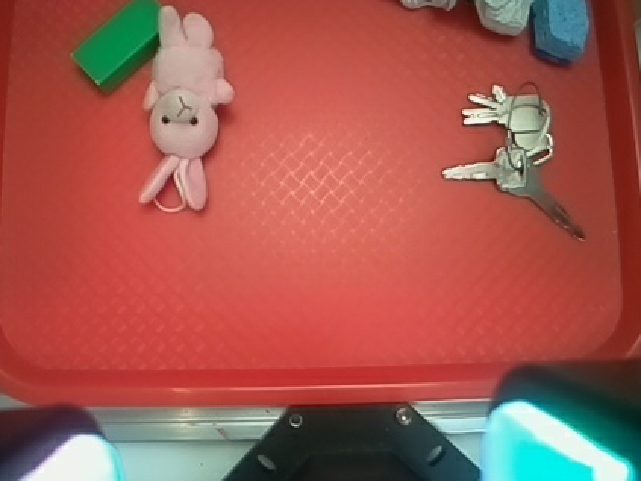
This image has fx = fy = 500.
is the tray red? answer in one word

yes

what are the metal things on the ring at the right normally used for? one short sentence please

they're used for opening locks.

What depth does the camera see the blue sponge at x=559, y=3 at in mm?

314 mm.

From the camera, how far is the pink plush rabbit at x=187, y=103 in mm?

288 mm.

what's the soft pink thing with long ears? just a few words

a plush bunny toy

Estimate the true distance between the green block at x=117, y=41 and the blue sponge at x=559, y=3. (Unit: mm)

280 mm.

